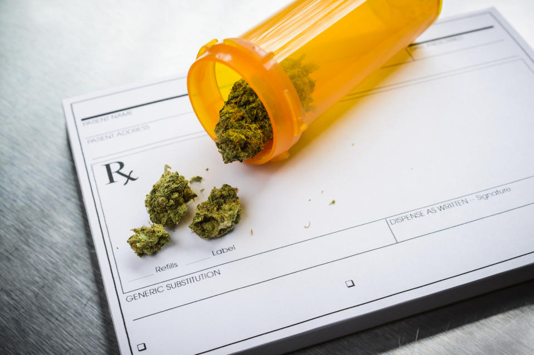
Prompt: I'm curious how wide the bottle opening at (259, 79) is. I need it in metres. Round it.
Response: 0.04

